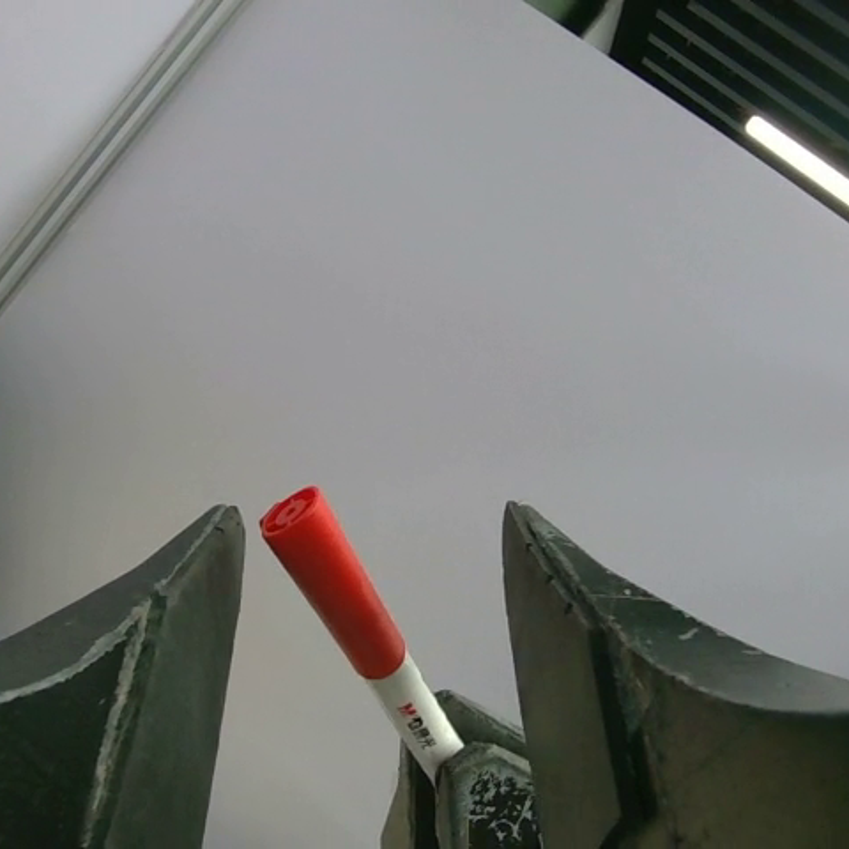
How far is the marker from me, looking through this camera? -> 5.0in.
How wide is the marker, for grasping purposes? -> 0.4in.
